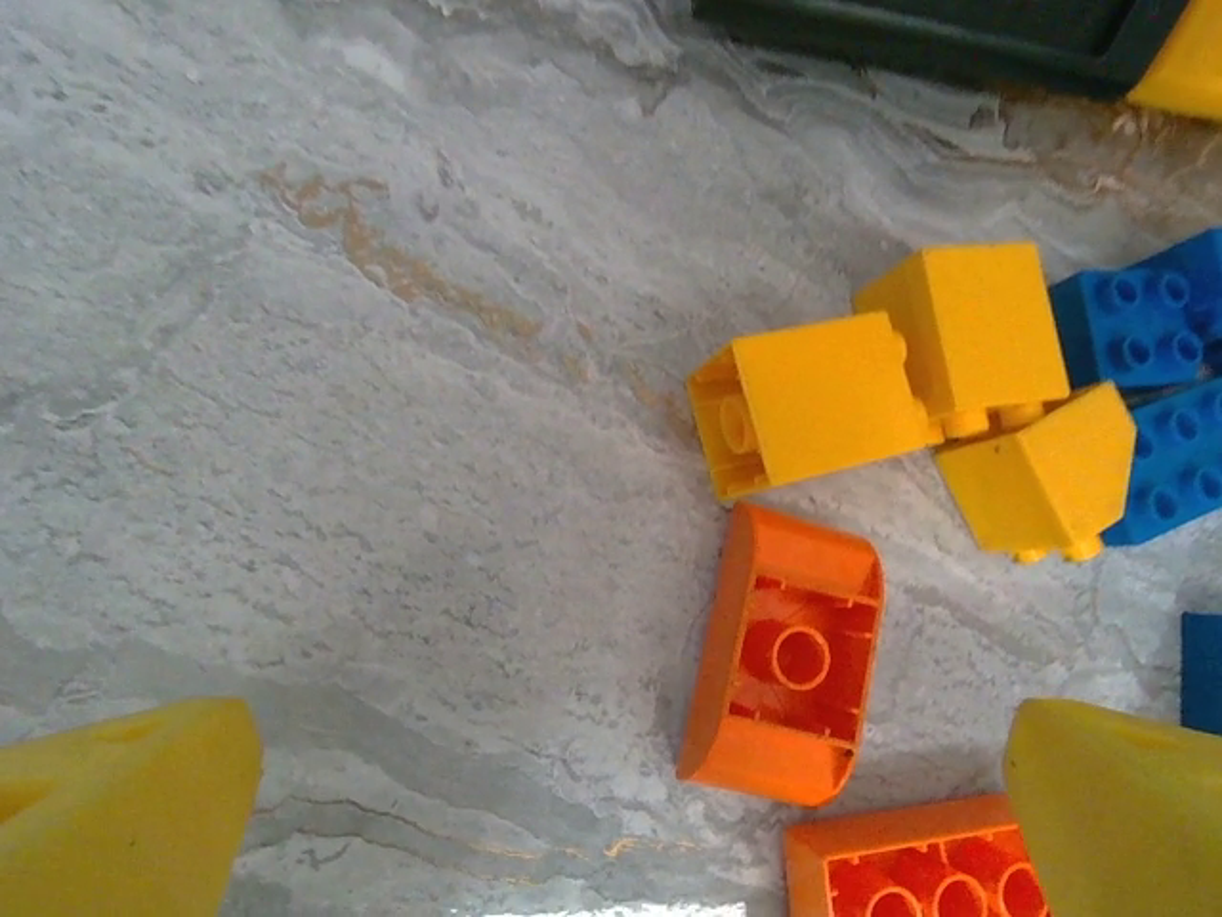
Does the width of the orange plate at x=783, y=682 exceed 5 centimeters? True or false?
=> false
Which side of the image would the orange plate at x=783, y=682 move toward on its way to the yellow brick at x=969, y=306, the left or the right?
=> right
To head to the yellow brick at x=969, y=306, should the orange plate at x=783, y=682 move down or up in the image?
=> up
